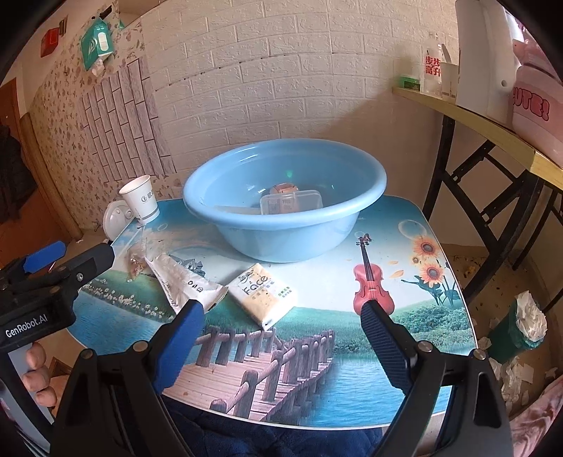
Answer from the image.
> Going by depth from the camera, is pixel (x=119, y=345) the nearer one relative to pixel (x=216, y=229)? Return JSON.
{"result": true}
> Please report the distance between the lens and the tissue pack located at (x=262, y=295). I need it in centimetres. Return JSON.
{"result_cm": 20.1}
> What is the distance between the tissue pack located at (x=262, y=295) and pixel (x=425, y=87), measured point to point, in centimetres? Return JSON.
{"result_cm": 70.8}
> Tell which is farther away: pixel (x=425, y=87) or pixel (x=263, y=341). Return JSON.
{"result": "pixel (x=425, y=87)"}
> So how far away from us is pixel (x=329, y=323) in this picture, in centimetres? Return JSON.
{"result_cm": 19.5}
